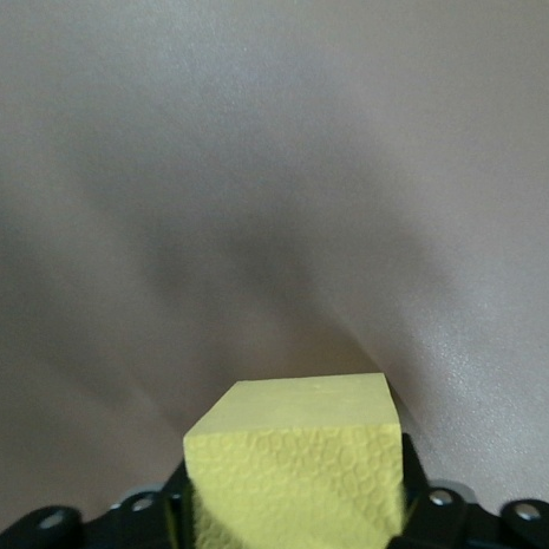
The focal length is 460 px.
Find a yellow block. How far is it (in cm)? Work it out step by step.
Location: (294, 459)
Endpoints: (190, 476), (401, 469)
Size in the image = sqrt((401 - 190)**2 + (476 - 469)**2) = 211 px
True size ~ 5.8 cm
Depth = focal length * true size / size in the image = 460 * 5.8 / 211 = 12.6 cm
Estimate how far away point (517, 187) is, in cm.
18.1
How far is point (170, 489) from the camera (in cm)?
12.0
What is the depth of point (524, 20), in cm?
18.0
